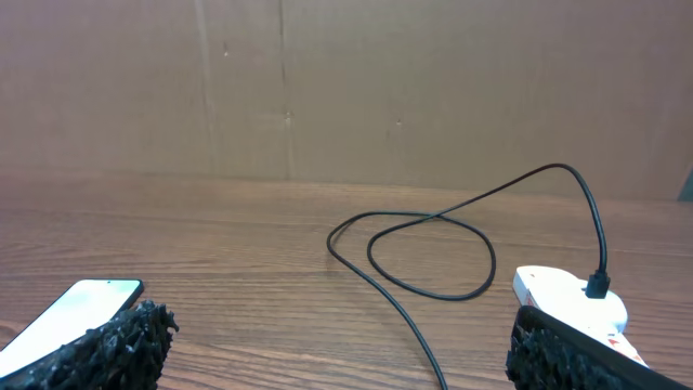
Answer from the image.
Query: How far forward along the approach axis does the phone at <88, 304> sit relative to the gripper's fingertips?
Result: 19.5 cm or so.
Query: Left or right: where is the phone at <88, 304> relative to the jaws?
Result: Pretty sure it's left.
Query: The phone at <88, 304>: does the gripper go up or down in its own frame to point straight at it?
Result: Go down.
